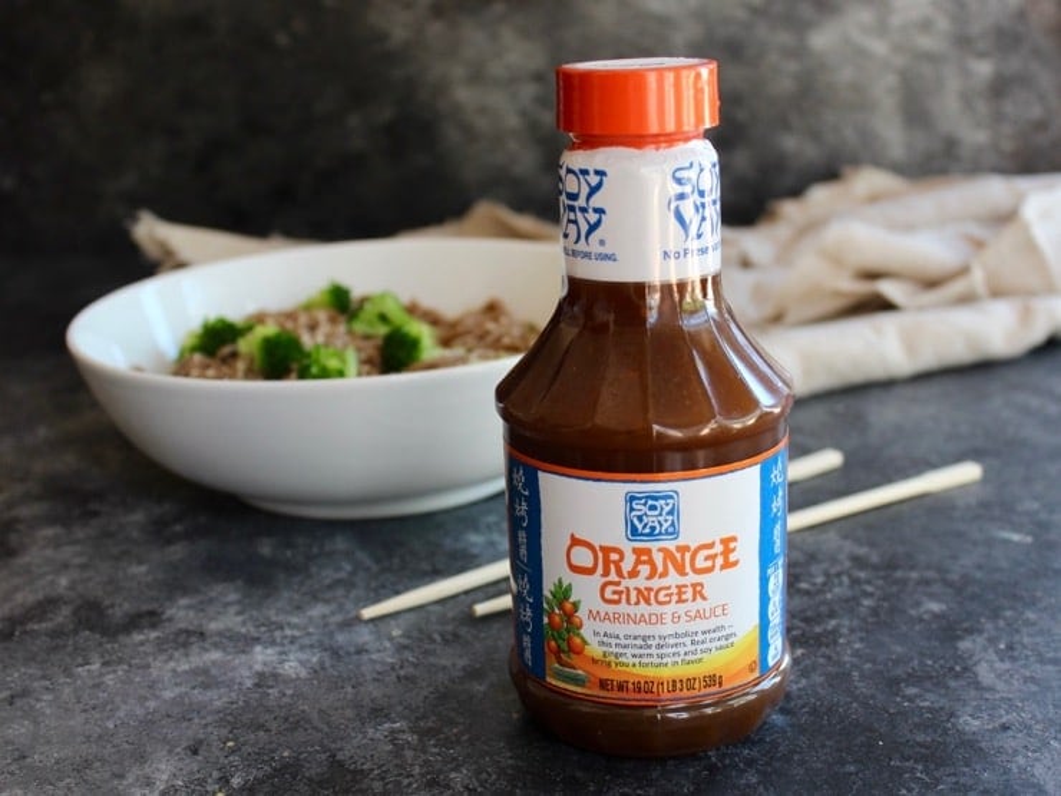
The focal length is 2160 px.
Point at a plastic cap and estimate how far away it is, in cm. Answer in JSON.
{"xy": [637, 96], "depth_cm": 58.2}
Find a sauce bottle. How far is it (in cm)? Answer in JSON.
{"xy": [645, 443], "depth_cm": 59.7}
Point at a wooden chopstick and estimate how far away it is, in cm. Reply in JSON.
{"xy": [833, 509], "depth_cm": 79.2}
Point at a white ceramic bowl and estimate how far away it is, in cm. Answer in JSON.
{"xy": [324, 415], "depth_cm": 74.6}
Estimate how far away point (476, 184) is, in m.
1.289
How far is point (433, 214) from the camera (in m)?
1.294
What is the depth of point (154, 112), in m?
1.278
